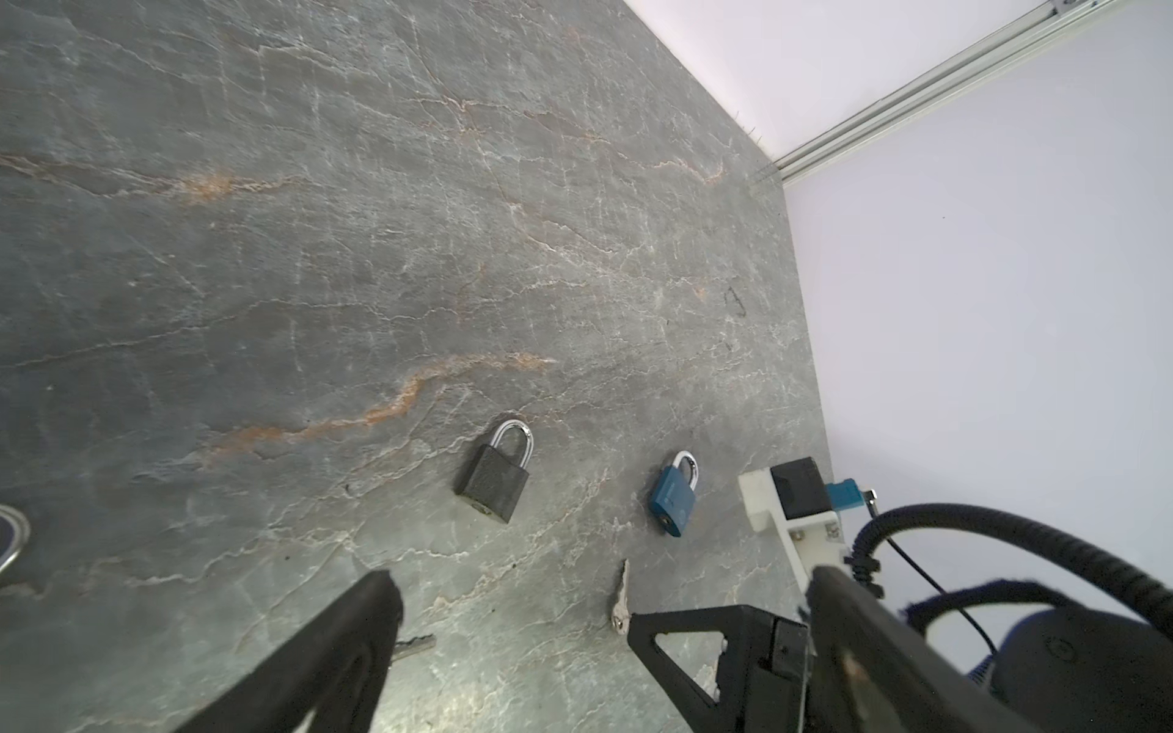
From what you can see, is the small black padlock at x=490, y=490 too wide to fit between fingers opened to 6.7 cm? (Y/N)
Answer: N
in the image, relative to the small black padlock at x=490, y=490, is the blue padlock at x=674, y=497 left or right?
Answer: right
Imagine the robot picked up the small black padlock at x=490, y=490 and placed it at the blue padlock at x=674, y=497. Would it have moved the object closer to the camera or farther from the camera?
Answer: farther
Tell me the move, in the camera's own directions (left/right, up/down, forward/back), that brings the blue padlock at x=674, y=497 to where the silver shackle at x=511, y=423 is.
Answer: 10.9 cm left, 6.3 cm up, 7.5 cm back
